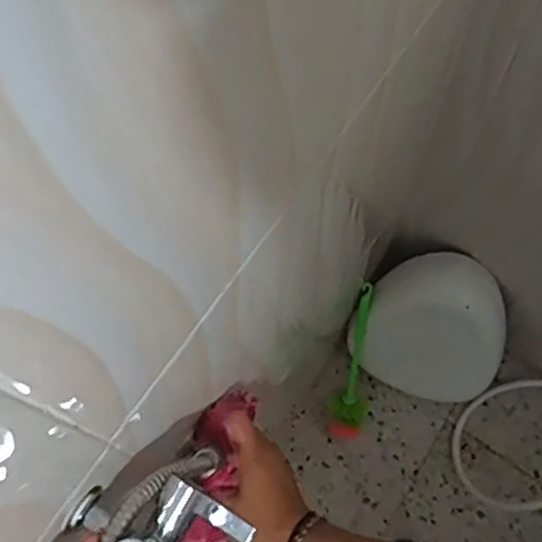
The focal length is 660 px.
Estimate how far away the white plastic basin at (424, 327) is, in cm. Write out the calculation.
Opposite edges: (436, 252), (436, 402)
True size across the line of sight ≈ 27.7 cm
Size in the image = 402 − 252 = 150 px
Distance from the camera = focal length × true size / size in the image = 660 × 27.7 / 150 = 121.9 cm
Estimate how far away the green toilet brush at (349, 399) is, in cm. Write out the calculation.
Opposite edges: (364, 283), (354, 437)
True size across the line of sight ≈ 29.3 cm
Size in the image = √((364 − 354)² + (437 − 283)²) = 154 px
Distance from the camera = focal length × true size / size in the image = 660 × 29.3 / 154 = 125.6 cm
